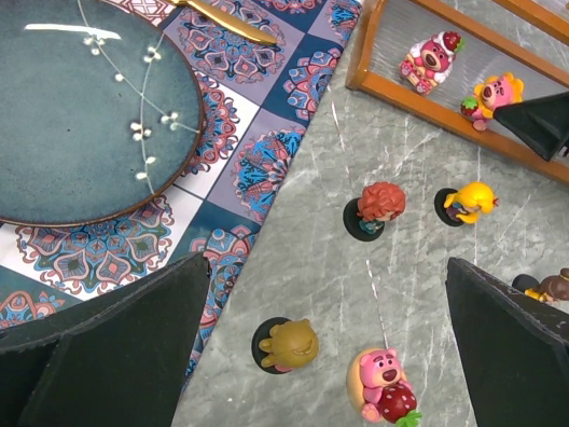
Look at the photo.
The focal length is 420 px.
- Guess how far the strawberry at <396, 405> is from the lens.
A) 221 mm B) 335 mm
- B)
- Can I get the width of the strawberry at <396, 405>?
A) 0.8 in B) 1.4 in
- B)
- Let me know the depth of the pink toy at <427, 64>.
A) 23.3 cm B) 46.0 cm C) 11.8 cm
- B)
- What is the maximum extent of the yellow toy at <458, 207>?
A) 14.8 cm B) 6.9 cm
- B)
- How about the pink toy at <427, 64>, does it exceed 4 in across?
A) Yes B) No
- B)
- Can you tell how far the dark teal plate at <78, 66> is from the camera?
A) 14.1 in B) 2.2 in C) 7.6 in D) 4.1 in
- A)
